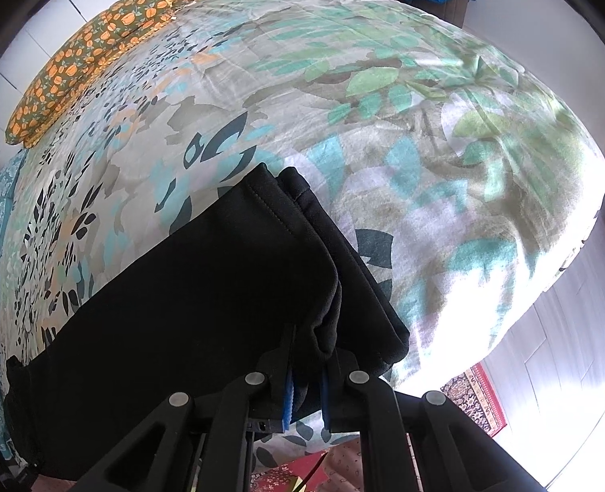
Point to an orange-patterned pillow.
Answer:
[85, 57]

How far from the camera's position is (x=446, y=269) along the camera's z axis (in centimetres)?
11.7

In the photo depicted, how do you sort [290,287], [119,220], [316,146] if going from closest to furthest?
[290,287], [316,146], [119,220]

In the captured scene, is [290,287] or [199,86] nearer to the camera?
[290,287]

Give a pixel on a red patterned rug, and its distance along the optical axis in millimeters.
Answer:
(475, 400), 426 millimeters

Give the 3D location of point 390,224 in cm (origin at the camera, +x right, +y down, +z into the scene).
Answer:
(5.0, -1.3, 13.6)

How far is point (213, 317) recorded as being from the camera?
5.15 inches

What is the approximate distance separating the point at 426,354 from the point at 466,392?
56.7 cm

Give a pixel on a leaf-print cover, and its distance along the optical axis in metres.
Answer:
(382,110), 0.167 metres

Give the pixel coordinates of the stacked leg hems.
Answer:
[302, 214]

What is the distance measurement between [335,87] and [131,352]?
0.267 metres

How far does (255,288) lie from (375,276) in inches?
2.55

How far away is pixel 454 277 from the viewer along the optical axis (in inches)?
4.50

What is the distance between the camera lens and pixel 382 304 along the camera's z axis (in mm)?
114

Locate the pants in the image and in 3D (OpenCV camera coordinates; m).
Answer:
(189, 311), at (-0.068, 0.039, 0.135)

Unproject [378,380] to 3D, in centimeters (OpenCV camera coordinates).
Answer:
(2.5, 4.3, 7.0)

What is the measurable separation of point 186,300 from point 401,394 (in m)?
0.127

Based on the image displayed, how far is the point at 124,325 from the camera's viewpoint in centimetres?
14.2

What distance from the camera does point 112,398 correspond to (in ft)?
0.407

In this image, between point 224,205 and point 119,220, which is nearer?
point 224,205

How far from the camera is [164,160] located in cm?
20.6

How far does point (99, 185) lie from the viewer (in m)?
0.234
